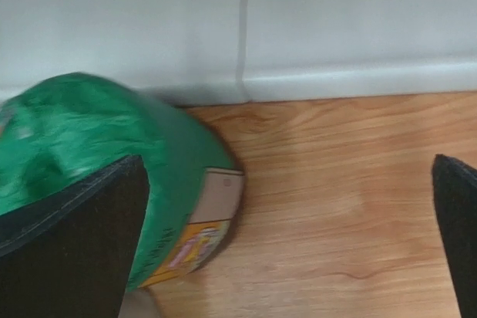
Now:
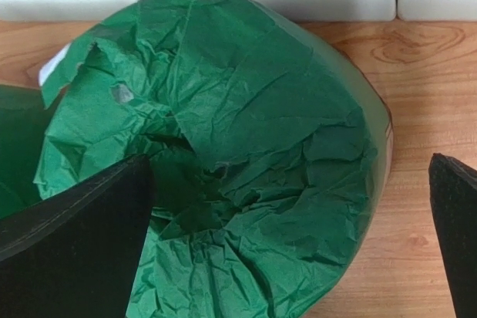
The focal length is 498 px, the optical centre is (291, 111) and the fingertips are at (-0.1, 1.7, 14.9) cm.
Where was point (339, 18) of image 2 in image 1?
[208, 103]
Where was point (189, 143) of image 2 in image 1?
[59, 168]
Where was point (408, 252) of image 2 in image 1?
[262, 277]
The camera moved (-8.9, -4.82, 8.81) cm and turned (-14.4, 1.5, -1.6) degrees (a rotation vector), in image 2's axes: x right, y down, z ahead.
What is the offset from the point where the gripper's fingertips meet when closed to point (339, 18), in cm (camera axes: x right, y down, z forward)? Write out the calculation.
Same point in image 1: (208, 103)
Lens distortion: small
Without the rotation = (208, 103) rotated by (14.4, -1.5, 1.6) degrees = (193, -28)
Parallax in x = 193 - 339 = -146 px
Pixels from centre = 193 - 291 = -98 px
Depth = (focal length * move right - pixels from centre * move ahead) / parallax = (498 * (-8.9) - (-98) * 8.81) / (-146) = (-4432.2 - (-863.38)) / (-146) = -3568.82 / (-146) = 24.4 cm
Right of the camera = (x - centre x) * depth / focal length = (339 - 291) * 24.4 / 498 = 2.4 cm
Down from the camera = (y - centre y) * depth / focal length = (18 - 111) * 24.4 / 498 = -4.6 cm
From the fingertips = (right, down, depth) - fingertips = (2.4, -4.6, 24.4) - (-0.1, 1.7, 14.9) = (2.5, -6.3, 9.5) cm
Would the fingertips close on that exact spot? no
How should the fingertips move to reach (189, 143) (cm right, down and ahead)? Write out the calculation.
Same point in image 1: (59, 168)
Lens distortion: small
Without the rotation = (59, 168) rotated by (14.4, -1.5, 1.6) degrees = (42, 35)
Parallax in x = 42 - 189 = -147 px
Pixels from centre = 42 - 291 = -249 px
Depth = (focal length * move right - pixels from centre * move ahead) / parallax = (498 * (-8.9) - (-249) * 8.81) / (-147) = (-4432.2 - (-2193.69)) / (-147) = -2238.51 / (-147) = 15.2 cm
Right of the camera = (x - centre x) * depth / focal length = (189 - 291) * 15.2 / 498 = -3.1 cm
Down from the camera = (y - centre y) * depth / focal length = (143 - 111) * 15.2 / 498 = 1.0 cm
From the fingertips = (right, down, depth) - fingertips = (-3.1, 1.0, 15.2) - (-0.1, 1.7, 14.9) = (-3.0, -0.7, 0.3) cm
Would the fingertips close on that exact spot? maybe
